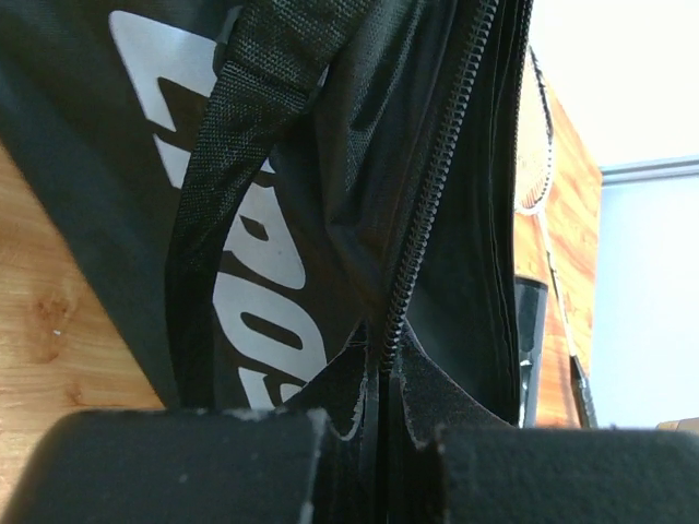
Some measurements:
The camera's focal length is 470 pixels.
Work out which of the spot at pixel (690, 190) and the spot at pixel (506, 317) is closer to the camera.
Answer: the spot at pixel (506, 317)
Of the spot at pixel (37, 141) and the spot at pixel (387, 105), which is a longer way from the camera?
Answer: the spot at pixel (37, 141)
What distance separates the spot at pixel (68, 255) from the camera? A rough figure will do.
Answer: approximately 8 inches
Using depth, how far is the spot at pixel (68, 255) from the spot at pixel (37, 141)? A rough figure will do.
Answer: approximately 2 inches
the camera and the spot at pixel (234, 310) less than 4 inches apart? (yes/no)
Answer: no
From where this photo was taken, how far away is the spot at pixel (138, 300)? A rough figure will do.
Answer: approximately 8 inches
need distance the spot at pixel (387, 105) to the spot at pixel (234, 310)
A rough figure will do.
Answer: approximately 5 inches
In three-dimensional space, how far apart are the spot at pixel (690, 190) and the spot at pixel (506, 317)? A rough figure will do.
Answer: approximately 33 inches
